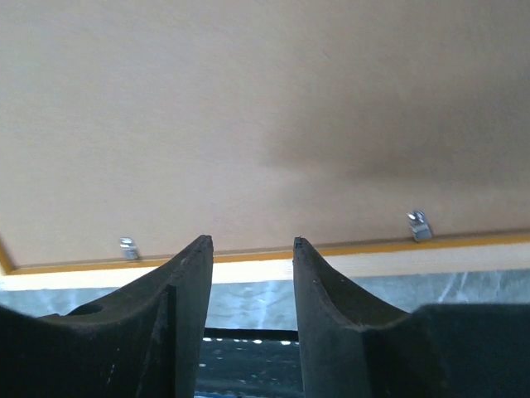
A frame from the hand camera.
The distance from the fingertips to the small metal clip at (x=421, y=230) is 10 centimeters.
